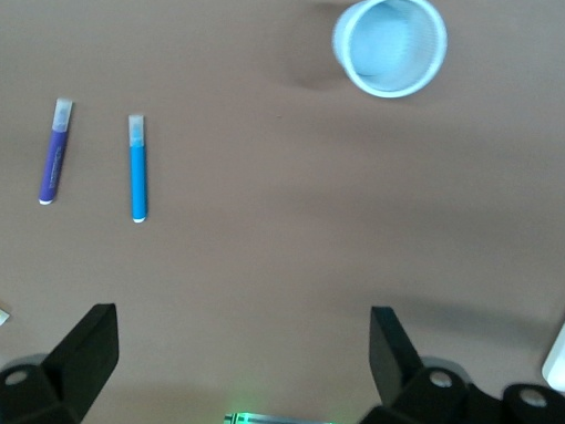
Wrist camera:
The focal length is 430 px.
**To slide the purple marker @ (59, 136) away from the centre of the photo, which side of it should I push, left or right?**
Right.

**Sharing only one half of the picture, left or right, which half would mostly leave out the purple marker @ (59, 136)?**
Right.

